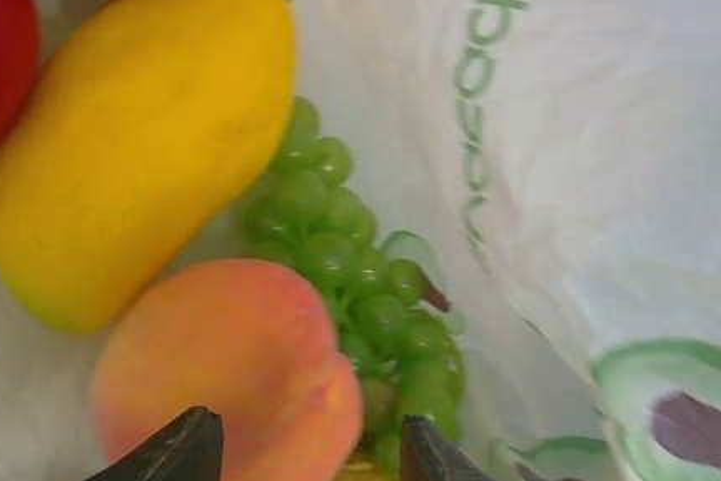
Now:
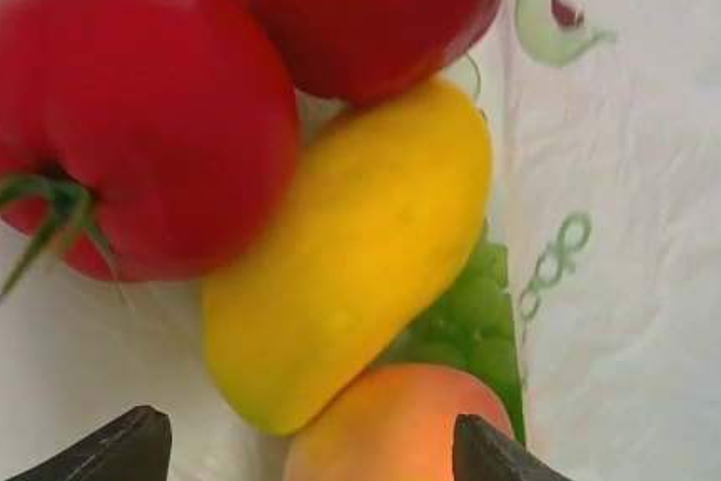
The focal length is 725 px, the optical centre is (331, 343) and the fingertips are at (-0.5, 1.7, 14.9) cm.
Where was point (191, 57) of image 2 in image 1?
out of view
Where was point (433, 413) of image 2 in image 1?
[251, 308]
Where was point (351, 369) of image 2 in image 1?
[155, 264]
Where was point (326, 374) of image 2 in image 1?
[123, 269]
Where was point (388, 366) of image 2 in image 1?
[198, 262]
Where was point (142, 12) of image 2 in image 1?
out of view
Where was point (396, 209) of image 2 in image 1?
[176, 80]
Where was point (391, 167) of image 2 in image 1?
[168, 36]
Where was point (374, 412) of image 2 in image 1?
[186, 308]
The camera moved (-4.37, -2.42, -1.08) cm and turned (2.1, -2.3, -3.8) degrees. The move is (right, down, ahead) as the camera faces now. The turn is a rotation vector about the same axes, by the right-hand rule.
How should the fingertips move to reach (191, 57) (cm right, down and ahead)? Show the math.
In image 1: out of view, so can't triangulate
Depth by eye ≈ 15.4 cm
Right of the camera = (x − centre x) × depth / focal length = (191 − 331) × 15.4 / 725 = -3.0 cm
Down from the camera = (y − centre y) × depth / focal length = (57 − 343) × 15.4 / 725 = -6.1 cm
Offset = (right, down, depth) − fingertips = (-3.0, -6.1, 15.4) − (-0.5, 1.7, 14.9) = (-2.5, -7.8, 0.5) cm
Would closing now pinch that exact spot? no
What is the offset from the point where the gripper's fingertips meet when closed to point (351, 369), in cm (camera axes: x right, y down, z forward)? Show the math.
In image 1: (155, 264)
Lens distortion: small
Corrected for the turn = (155, 264) rotated by (-2.1, 2.3, 3.8) degrees = (191, 281)
Parallax in x = 191 − 351 = -160 px
Pixels from centre = 191 − 331 = -140 px
Depth = (focal length × move right − pixels from centre × move ahead) / parallax = (725 × (-4.37) − (-140) × (-1.08)) / (-160) = (-3168.25 − 151.2) / (-160) = -3319.45 / (-160) = 20.7 cm
Right of the camera = (x − centre x) × depth / focal length = (351 − 331) × 20.7 / 725 = 0.6 cm
Down from the camera = (y − centre y) × depth / focal length = (369 − 343) × 20.7 / 725 = 0.7 cm
Offset = (right, down, depth) − fingertips = (0.6, 0.7, 20.7) − (-0.5, 1.7, 14.9) = (1.1, -1.0, 5.8) cm
Would closing now pinch that exact spot? no
